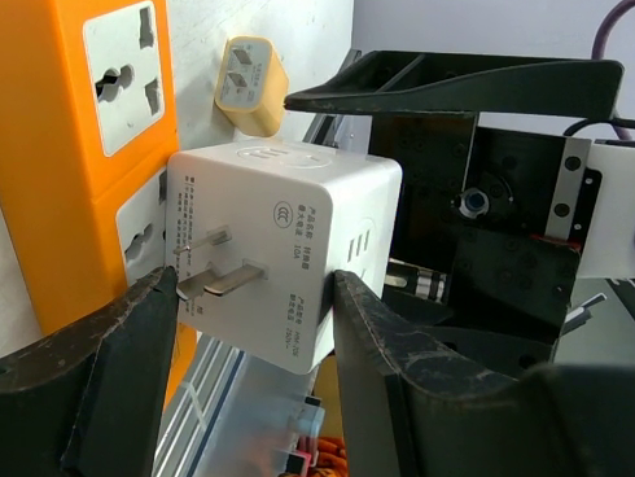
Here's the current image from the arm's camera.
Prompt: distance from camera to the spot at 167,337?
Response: About 4.6 in

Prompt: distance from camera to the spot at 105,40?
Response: About 4.6 in

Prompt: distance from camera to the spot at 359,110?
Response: About 7.4 in

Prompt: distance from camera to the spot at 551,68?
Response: About 7.7 in

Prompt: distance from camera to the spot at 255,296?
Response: About 6.0 in

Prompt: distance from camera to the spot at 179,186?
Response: About 6.1 in

